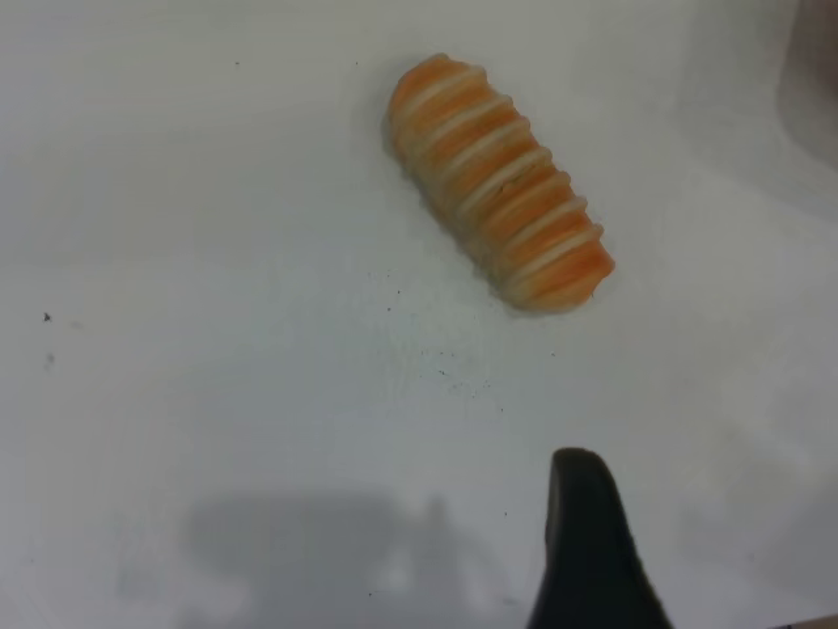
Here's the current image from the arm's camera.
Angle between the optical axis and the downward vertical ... 15 degrees
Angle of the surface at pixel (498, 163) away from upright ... 79 degrees
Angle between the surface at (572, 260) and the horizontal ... 17 degrees
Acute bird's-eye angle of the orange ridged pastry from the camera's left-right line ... 55 degrees
